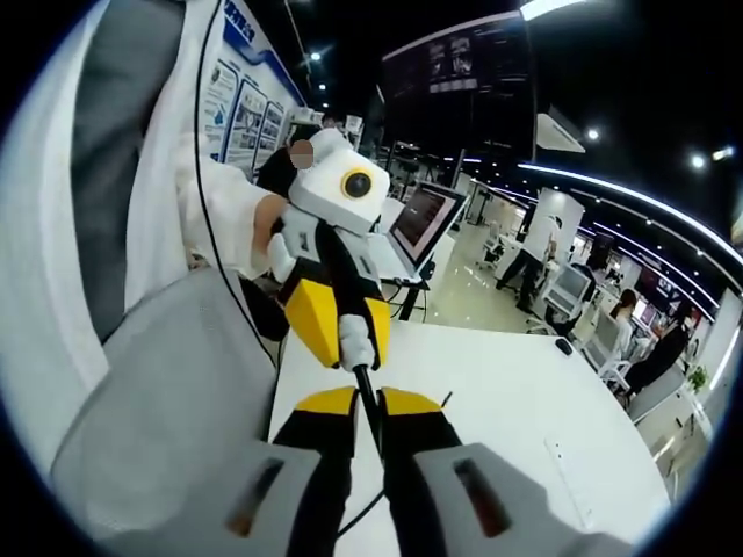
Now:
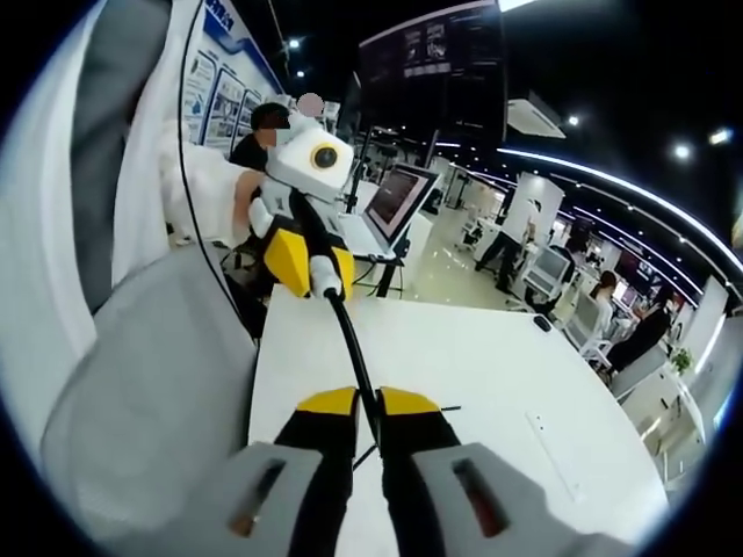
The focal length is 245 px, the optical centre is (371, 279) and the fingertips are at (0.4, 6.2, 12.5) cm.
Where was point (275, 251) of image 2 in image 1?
[298, 304]
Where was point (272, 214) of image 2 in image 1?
[294, 256]
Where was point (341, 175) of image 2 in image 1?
[376, 205]
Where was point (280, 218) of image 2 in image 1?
[303, 262]
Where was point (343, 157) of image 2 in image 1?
[377, 184]
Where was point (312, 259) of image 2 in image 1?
[342, 319]
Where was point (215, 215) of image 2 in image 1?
[232, 242]
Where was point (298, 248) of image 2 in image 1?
[326, 305]
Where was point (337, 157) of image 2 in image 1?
[371, 184]
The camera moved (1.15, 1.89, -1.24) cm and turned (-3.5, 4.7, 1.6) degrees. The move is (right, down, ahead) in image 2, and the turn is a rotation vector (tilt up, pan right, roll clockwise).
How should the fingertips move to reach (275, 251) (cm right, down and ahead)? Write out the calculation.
In image 1: (298, 304)
Lens distortion: too large to triangulate
Estimated depth ≈ 15.2 cm
Right of the camera ≈ -6.3 cm
Down from the camera ≈ -1.8 cm
Offset = (right, down, depth) − fingertips = (-6.3, -1.8, 15.2) − (0.4, 6.2, 12.5) = (-6.7, -8.0, 2.7) cm
Would the fingertips close on that exact spot? no
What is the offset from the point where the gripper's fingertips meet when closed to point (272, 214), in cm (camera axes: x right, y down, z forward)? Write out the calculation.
In image 1: (294, 256)
Lens distortion: too large to triangulate
Estimated depth ≈ 16.6 cm
Right of the camera ≈ -7.3 cm
Down from the camera ≈ -4.8 cm
Offset = (right, down, depth) − fingertips = (-7.3, -4.8, 16.6) − (0.4, 6.2, 12.5) = (-7.7, -11.0, 4.1) cm
Would the fingertips close on that exact spot? no
